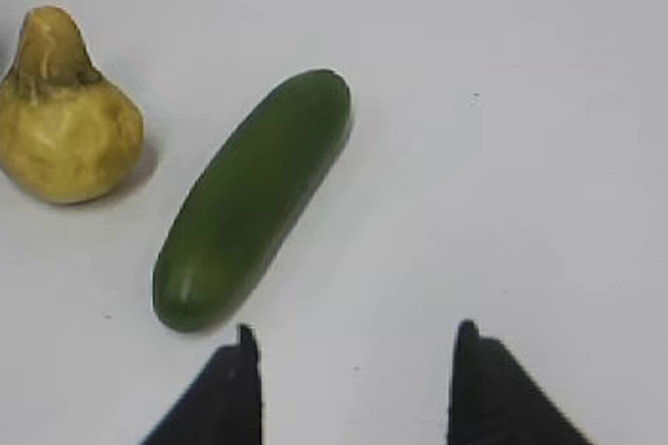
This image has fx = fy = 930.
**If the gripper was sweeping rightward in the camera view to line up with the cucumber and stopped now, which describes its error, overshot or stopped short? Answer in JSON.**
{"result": "overshot"}

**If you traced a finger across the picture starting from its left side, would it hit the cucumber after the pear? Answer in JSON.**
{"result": "yes"}

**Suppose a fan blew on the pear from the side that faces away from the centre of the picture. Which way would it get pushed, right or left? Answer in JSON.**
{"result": "right"}

